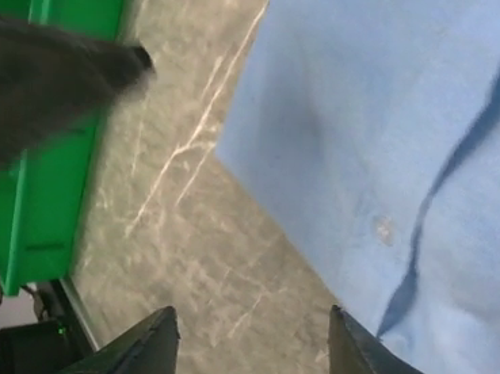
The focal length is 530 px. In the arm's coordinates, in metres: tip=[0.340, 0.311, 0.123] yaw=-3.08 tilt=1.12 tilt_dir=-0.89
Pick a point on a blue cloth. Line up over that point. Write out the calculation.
Blue cloth: pixel (458, 122)
Spot straight below the gripper: (433, 294)
Gap right in the image ≈ 0.012 m
Gap up in the image ≈ 0.063 m
Image right, in the arm's axes = (cos(yaw), sin(yaw)) = (cos(-3.08), sin(-3.08)) = (-0.998, -0.062)
Image up, in the arm's axes = (-sin(yaw), cos(yaw)) = (0.062, -0.998)
Move = gap right × image right + gap up × image up = 0.012 × (-0.998, -0.062) + 0.063 × (0.062, -0.998) = (-0.008, -0.064) m
Target = tip + move = (0.340, 0.311) + (-0.008, -0.064) = (0.332, 0.247) m
Length of the move = √((-0.008)² + (-0.064)²) = 0.064 m
Lined up to begin with (within 0.02 m)? 0.064 ≥ 0.02, so no
